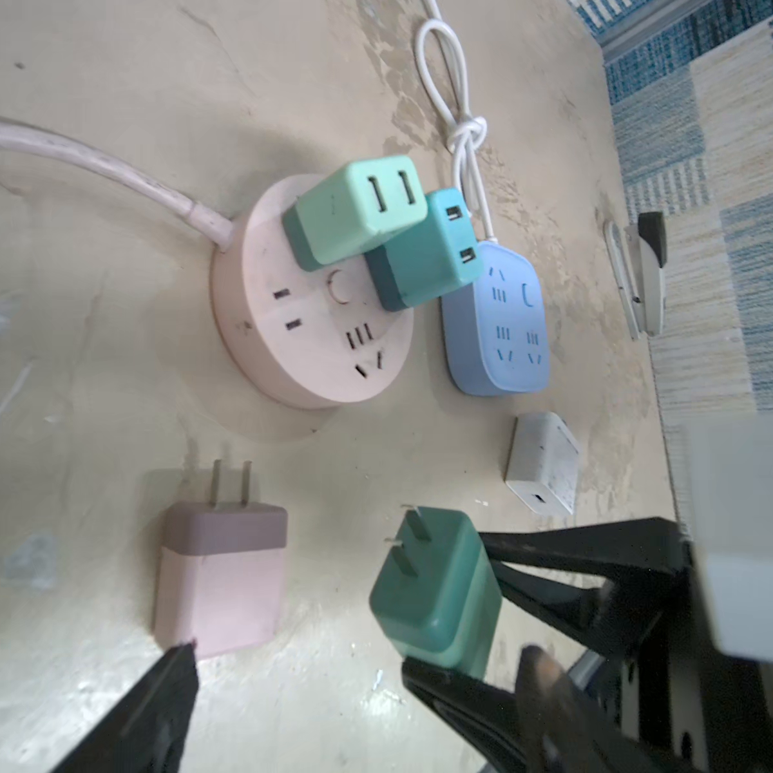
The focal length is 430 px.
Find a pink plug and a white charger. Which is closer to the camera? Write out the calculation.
Pink plug: pixel (221, 583), depth ≈ 14.9 cm
White charger: pixel (542, 460), depth ≈ 31.1 cm
Depths: 14.9 < 31.1
Answer: pink plug
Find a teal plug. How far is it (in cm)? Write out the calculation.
Position in the image: (426, 262)
Edge pixels: (370, 269), (472, 230)
Size in pixels = √((472 − 370)² + (269 − 230)²) = 109 px
Actual size ≈ 5.0 cm
Distance = focal length × actual size / size in pixels = 430 × 5.0 / 109 = 19.7 cm
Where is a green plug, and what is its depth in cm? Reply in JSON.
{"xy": [433, 596], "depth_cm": 13.4}
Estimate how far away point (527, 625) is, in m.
0.319
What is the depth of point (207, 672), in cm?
16.7
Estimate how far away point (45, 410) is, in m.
0.145
